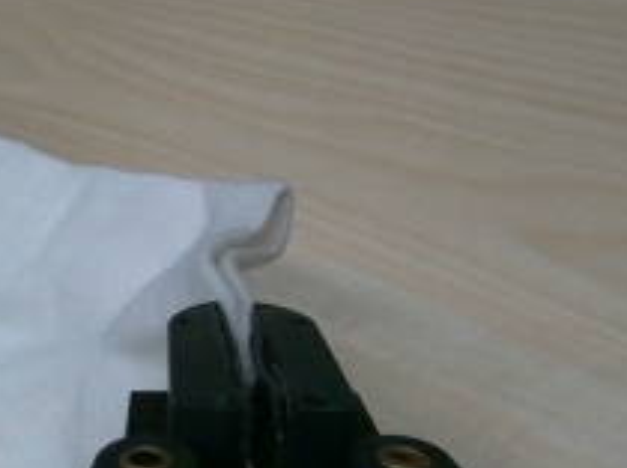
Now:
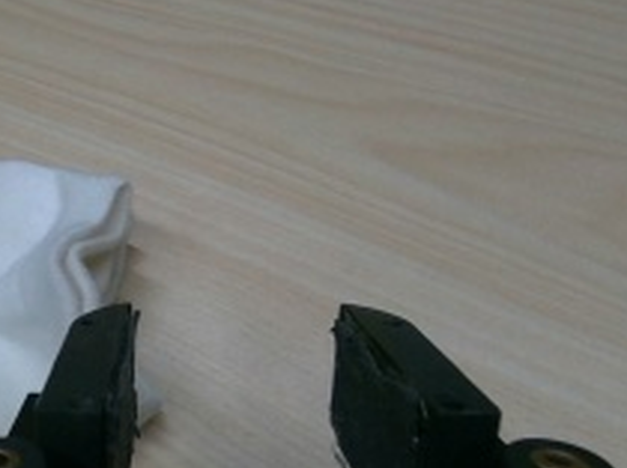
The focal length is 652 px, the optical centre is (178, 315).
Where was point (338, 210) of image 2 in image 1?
[488, 306]
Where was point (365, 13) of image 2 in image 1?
[505, 72]
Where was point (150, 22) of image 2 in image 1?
[279, 92]
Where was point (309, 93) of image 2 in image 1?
[449, 171]
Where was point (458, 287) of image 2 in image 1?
[621, 396]
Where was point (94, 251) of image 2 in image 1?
moved
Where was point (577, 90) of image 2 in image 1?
out of view
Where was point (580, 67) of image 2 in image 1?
out of view
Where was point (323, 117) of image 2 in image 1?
[466, 199]
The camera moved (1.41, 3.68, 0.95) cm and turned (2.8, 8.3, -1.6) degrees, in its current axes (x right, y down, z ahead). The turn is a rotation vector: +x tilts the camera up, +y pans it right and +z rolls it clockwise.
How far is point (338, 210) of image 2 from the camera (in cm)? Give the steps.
Match in image 1: (488, 306)
Lens distortion: small
Corrected for the turn = (488, 306) rotated by (-2.8, -8.3, 1.6) degrees = (379, 344)
Shift in y = 344 - 210 = 134 px
Pixels from centre = 344 - 315 = 29 px
Depth = (focal length * move down - pixels from centre * move ahead) / shift = (652 * 3.68 - 29 * 0.95) / 134 = (2399.36 - 27.55) / 134 = 2371.81 / 134 = 17.7 cm
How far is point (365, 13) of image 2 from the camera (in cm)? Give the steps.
Match in image 1: (505, 72)
Lens distortion: small
Corrected for the turn = (505, 72) rotated by (-2.8, -8.3, 1.6) degrees = (396, 128)
Shift in y = 128 - 13 = 115 px
Pixels from centre = 128 - 315 = -187 px
Depth = (focal length * move down - pixels from centre * move ahead) / shift = (652 * 3.68 - (-187) * 0.95) / 115 = (2399.36 - (-177.65)) / 115 = 2577.01 / 115 = 22.4 cm
